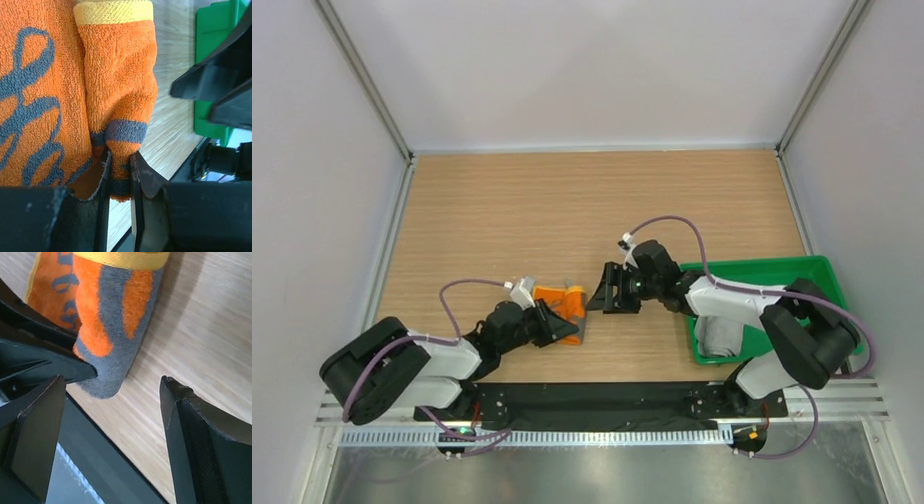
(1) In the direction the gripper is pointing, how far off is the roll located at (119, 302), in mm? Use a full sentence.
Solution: Along the tool axis, the roll located at (119, 302) sits beyond the tool tip by 43 millimeters.
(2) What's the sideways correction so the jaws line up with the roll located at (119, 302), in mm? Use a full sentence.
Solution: Centering the tool tip on the roll located at (119, 302) calls for a sideways translation of 4 millimeters right.
